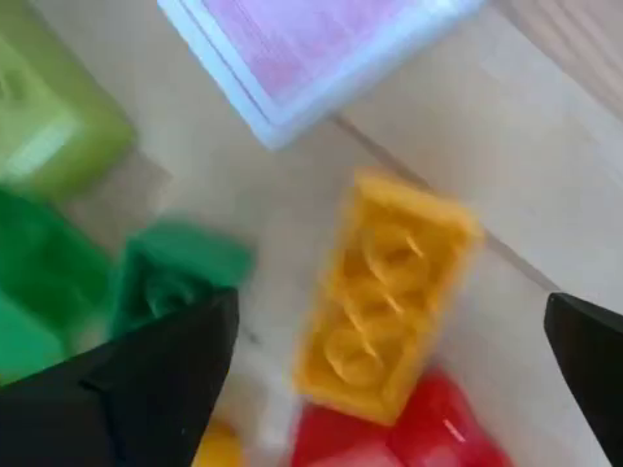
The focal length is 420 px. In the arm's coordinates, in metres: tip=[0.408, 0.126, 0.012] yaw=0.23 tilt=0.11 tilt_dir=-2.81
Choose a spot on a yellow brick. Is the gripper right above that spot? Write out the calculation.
Yellow brick: pixel (383, 301)
Where the gripper would land: (394, 306)
Gap right in the image ≈ -0.003 m
Gap up in the image ≈ 0.002 m
Image right, in the arm's axes = (cos(yaw), sin(yaw)) = (cos(0.23), sin(0.23)) = (0.974, 0.228)
Image up, in the arm's axes = (-sin(yaw), cos(yaw)) = (-0.228, 0.974)
Move = gap right × image right + gap up × image up = -0.003 × (0.974, 0.228) + 0.002 × (-0.228, 0.974) = (-0.003, 0.001) m
New position = tip + move = (0.408, 0.126) + (-0.003, 0.001) = (0.405, 0.127) m
Length of the move = √((-0.003)² + 0.001²) = 0.003 m
Lined up (within 0.02 m)? 0.003 < 0.02, so yes
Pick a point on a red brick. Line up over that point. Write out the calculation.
Red brick: pixel (387, 435)
Where the gripper would land: (394, 306)
Gap right in the image ≈ 0.000 m
Gap up in the image ≈ -0.039 m
Image right, in the arm's axes = (cos(yaw), sin(yaw)) = (cos(0.23), sin(0.23)) = (0.974, 0.228)
Image up, in the arm's axes = (-sin(yaw), cos(yaw)) = (-0.228, 0.974)
Move = gap right × image right + gap up × image up = 0.000 × (0.974, 0.228) + (-0.039) × (-0.228, 0.974) = (0.009, -0.038) m
New position = tip + move = (0.408, 0.126) + (0.009, -0.038) = (0.417, 0.088) m
Length of the move = √(0.009² + (-0.038)²) = 0.039 m
Lined up already (within 0.02 m)? 0.039 ≥ 0.02, so no
